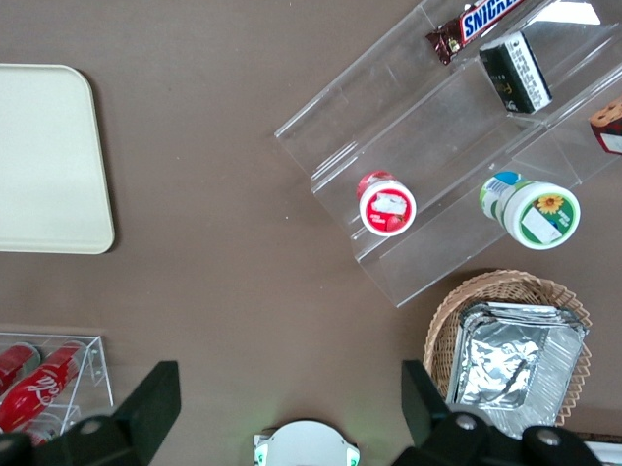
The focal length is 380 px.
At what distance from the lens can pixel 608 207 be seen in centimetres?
53.1

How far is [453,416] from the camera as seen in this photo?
0.317 ft

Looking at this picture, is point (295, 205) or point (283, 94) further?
point (295, 205)

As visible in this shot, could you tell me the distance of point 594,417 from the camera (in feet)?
2.124

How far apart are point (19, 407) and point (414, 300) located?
557mm

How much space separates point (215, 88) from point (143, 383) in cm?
46.1

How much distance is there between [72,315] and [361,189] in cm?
53.0

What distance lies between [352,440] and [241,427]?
0.204 meters

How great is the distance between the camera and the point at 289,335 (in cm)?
62.3

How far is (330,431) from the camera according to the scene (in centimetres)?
65.6

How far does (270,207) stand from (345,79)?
20.3cm

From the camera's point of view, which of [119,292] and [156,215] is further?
[119,292]

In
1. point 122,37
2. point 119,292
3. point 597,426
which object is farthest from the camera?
point 597,426

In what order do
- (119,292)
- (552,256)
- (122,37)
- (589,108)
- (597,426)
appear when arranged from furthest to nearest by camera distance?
1. (597,426)
2. (119,292)
3. (552,256)
4. (122,37)
5. (589,108)

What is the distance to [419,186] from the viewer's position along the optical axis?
446 millimetres

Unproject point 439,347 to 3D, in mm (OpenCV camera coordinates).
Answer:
(201, 179, 585)

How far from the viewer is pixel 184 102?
0.513m

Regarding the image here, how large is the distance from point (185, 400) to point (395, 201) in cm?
54.6

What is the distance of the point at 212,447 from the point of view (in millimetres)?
708

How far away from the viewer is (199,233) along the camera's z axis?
57.2 centimetres

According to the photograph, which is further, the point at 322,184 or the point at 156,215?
the point at 156,215

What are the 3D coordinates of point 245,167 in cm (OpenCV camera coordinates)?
(-9.3, -9.3, 53.7)

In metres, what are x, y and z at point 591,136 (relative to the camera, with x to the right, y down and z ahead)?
(0.274, -0.094, 0.362)
